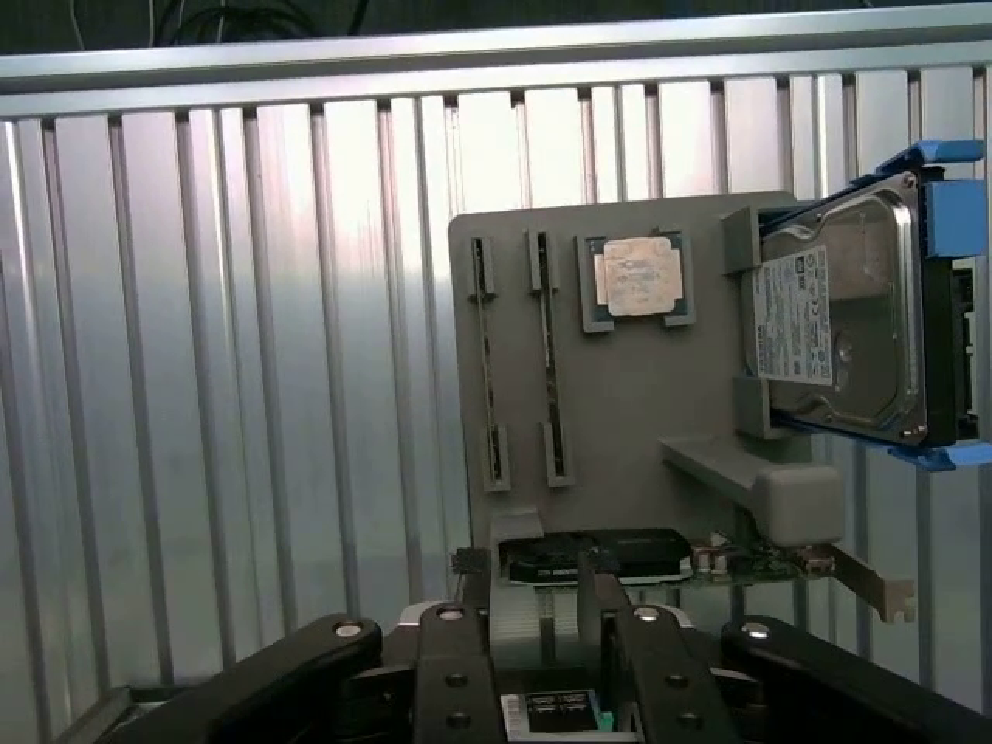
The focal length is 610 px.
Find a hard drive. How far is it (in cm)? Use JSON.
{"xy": [856, 344], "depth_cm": 24.8}
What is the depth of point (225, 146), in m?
0.362
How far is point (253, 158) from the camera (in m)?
0.366
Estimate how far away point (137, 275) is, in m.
0.365
